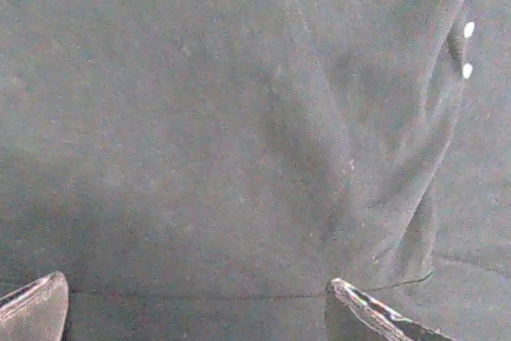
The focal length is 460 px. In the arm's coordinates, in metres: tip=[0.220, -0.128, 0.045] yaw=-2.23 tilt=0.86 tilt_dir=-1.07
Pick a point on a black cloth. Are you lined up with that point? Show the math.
Black cloth: pixel (207, 133)
Spot straight below the gripper: (157, 267)
Error right in the image ≈ 0.020 m
Error up in the image ≈ 0.054 m
Image right, in the arm's axes = (cos(yaw), sin(yaw)) = (cos(-2.23), sin(-2.23)) = (-0.612, -0.790)
Image up, in the arm's axes = (-sin(yaw), cos(yaw)) = (0.790, -0.612)
Move = error right × image right + error up × image up = 0.020 × (-0.612, -0.790) + 0.054 × (0.790, -0.612) = (0.030, -0.049) m
Goal = tip + move = (0.220, -0.128) + (0.030, -0.049) = (0.250, -0.177) m
Distance to move = √(0.030² + (-0.049)²) = 0.057 m
Lined up (within 0.02 m)? 0.057 ≥ 0.02, so no
